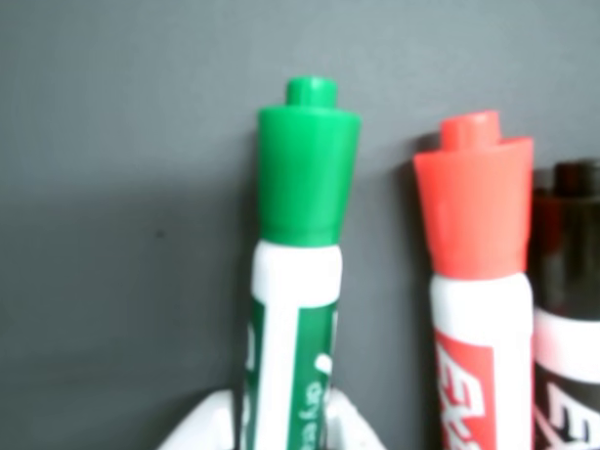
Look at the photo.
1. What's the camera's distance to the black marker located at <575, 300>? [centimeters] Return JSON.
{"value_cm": 6.2}
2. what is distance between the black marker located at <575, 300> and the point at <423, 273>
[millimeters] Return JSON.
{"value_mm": 27}
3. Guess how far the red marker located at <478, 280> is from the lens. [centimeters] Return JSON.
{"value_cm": 6.2}
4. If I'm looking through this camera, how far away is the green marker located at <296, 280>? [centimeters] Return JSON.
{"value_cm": 5.8}
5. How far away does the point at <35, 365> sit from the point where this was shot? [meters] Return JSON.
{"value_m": 0.085}
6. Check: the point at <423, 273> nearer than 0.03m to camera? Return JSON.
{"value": false}
